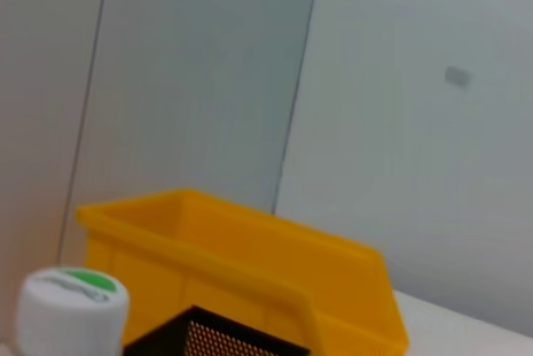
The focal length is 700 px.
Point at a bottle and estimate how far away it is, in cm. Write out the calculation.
Position in the image: (71, 310)
Endpoints: (17, 312), (127, 312)
Span in the image = 127 - 17 = 110 px
Real span ≈ 3.1 cm
Distance = focal length × real span / span in the image = 700 × 3.1 / 110 = 19.7 cm
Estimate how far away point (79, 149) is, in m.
0.57
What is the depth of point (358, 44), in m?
0.91
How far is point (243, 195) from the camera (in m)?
0.85
